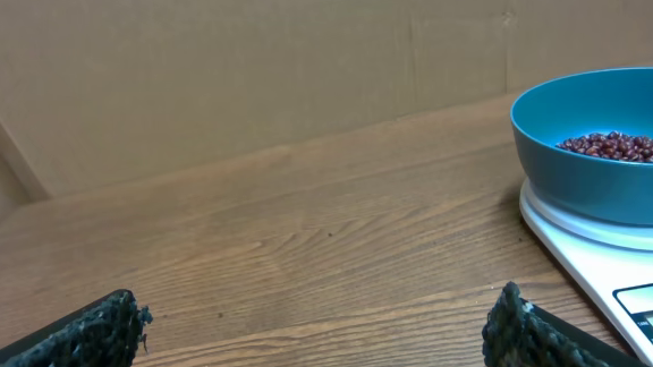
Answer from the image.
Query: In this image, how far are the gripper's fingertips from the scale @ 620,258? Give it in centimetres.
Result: 26.6 centimeters
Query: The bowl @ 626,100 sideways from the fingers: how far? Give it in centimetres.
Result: 27.6 centimeters right
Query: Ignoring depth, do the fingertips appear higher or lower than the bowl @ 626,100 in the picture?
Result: lower
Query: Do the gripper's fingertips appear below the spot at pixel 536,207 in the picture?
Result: yes
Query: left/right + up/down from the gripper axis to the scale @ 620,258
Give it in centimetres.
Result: 21.1 centimeters right; 9.0 centimeters down
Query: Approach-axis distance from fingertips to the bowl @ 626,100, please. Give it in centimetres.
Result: 25.8 centimeters
